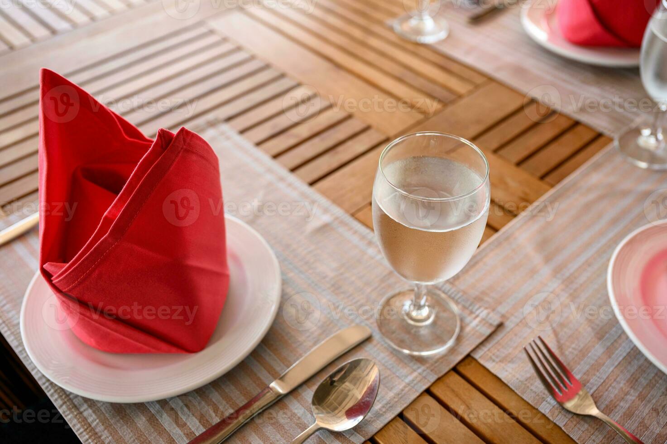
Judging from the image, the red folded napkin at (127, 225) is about 20.2 cm long.
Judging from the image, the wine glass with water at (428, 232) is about 15.0 cm long.
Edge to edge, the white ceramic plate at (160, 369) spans 16.9 cm.
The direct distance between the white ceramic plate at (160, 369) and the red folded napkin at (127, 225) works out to 11.3 cm.
